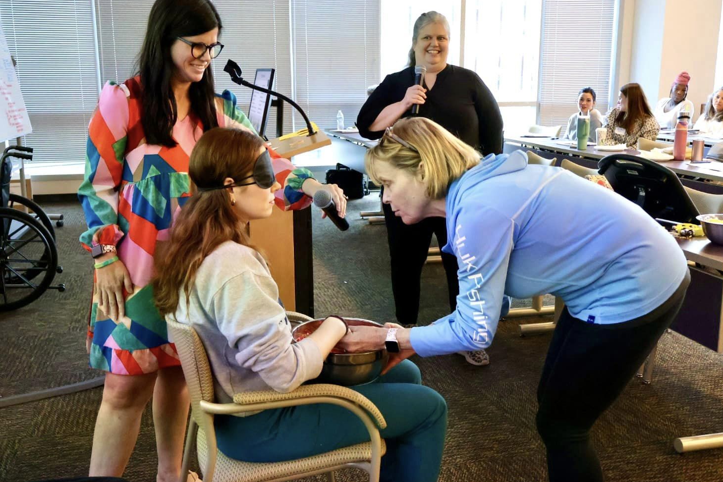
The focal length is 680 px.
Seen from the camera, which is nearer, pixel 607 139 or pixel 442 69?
pixel 442 69

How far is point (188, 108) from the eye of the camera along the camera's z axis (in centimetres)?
168

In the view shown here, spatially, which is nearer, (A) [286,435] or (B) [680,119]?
(A) [286,435]

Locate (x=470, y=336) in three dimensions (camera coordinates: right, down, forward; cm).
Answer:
(22, 19, 138)

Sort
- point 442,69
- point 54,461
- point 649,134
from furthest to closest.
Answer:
point 649,134
point 442,69
point 54,461

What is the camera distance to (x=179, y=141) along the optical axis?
1635 mm

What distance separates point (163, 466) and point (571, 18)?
7.55 metres

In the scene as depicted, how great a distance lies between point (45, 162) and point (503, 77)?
5.23m

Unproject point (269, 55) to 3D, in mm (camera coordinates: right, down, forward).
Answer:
(-991, -2007, 7275)

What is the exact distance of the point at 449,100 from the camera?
9.21ft

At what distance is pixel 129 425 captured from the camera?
166cm

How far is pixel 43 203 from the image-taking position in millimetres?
6879

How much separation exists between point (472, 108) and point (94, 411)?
6.27ft

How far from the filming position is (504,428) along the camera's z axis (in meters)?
2.40

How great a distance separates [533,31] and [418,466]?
7.41m

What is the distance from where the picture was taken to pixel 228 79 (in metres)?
7.05

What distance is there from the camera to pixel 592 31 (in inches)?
319

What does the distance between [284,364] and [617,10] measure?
8.07m

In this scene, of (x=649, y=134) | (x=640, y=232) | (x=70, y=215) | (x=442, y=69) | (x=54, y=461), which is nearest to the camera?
(x=640, y=232)

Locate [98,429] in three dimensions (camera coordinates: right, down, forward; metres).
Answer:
(-0.64, 0.46, 1.66)

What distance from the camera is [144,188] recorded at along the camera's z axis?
1582 millimetres

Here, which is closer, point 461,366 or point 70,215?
point 461,366

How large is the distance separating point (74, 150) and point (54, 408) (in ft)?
16.8
